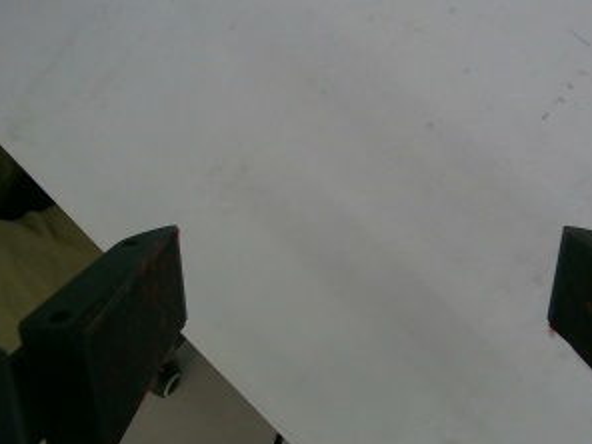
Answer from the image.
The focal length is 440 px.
- what is distance of the white sheet near 383,133 to the camera
- It's roughly 21.0 centimetres from the lens.
- what is distance of the point at 251,99 to the camera
- It's roughly 22.3 centimetres from the lens.
- what is distance of the point at 131,379 to the camera
- It's roughly 7.7 centimetres from the lens.
- what is distance of the point at 221,411 to the camera
- It's roughly 70.6 centimetres from the lens.
- what is distance of the point at 587,441 to the camera
- It's roughly 17.7 centimetres from the lens.
- what is distance of the point at 497,157 to the camera
- It's roughly 19.9 centimetres from the lens.
